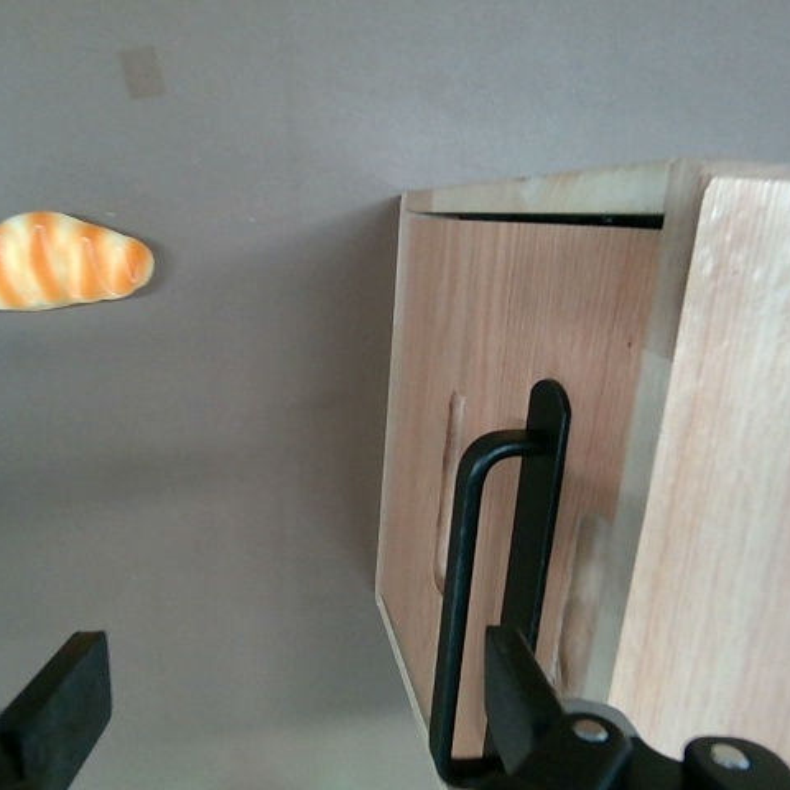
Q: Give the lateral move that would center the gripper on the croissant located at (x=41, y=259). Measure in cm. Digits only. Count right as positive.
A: -17.8
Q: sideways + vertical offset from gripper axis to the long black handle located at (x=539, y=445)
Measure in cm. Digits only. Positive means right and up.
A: +8.8, +2.3
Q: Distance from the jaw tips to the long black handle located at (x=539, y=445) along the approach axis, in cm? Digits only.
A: 8.3
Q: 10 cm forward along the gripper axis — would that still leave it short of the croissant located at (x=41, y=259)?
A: yep
